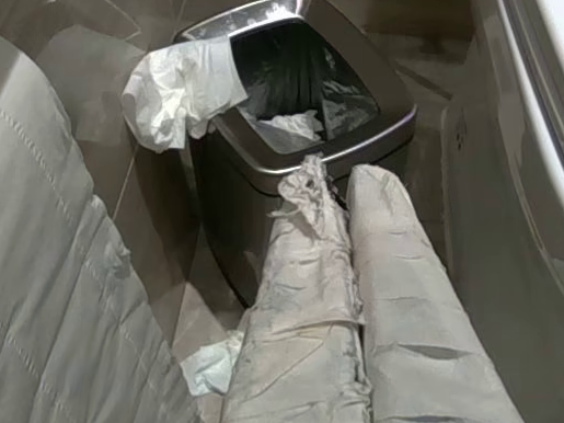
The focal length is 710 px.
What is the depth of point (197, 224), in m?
0.918
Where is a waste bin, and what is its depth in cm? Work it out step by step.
Pixel: (330, 106)
Endpoints: (196, 184), (367, 38)
Span in pixels = sqrt((367 - 196)^2 + (184 - 38)^2) = 225 px
True span: about 22.1 cm
Distance = focal length * true span / span in pixels = 710 * 22.1 / 225 = 69.7 cm
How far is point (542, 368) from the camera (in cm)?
67.1
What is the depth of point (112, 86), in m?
0.578
